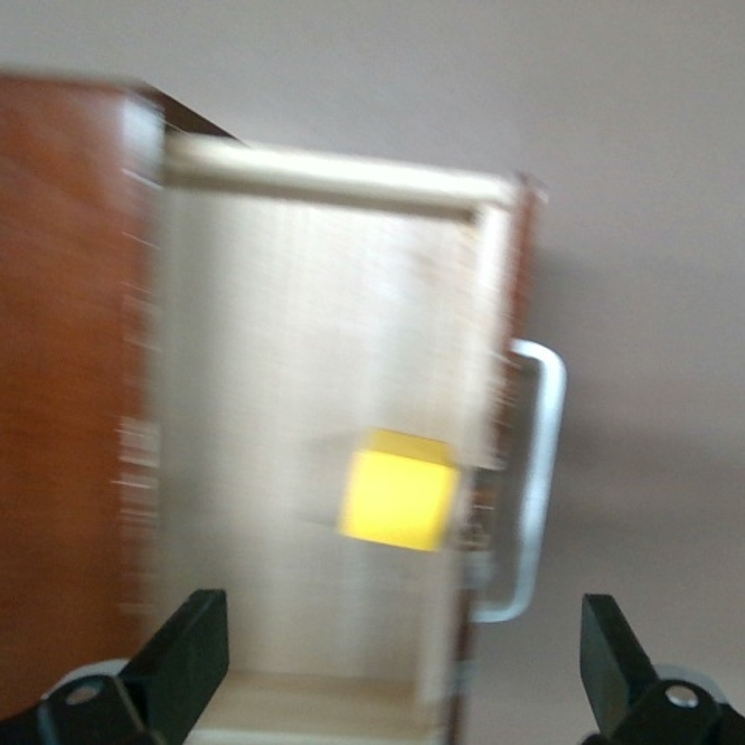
right of the claw: the handle?
Answer: yes
Would moving the gripper 2.5 inches in its pointing direction leave it still before the block?
Answer: yes
Compute the distance along the gripper's forward axis from the finger tips to the handle. Don't use digits.
Answer: twelve inches
Which way should the end effector shift to line up with the block, left or right?
Answer: left
